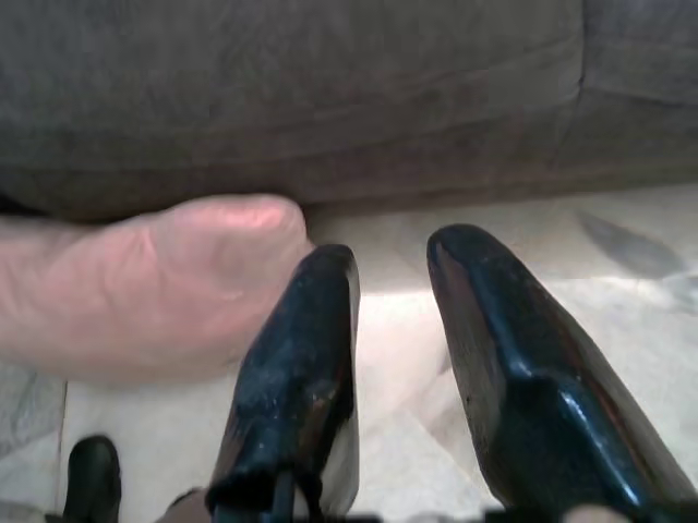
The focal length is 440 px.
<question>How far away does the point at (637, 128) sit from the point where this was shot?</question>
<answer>37.1 centimetres</answer>
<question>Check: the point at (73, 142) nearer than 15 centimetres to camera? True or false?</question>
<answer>False</answer>
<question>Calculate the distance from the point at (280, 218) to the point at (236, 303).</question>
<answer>10.2 centimetres</answer>
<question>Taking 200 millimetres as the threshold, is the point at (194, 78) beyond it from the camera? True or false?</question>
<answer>True</answer>
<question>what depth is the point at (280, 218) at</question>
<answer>40.6 centimetres</answer>
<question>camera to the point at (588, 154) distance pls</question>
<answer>40.4 centimetres</answer>
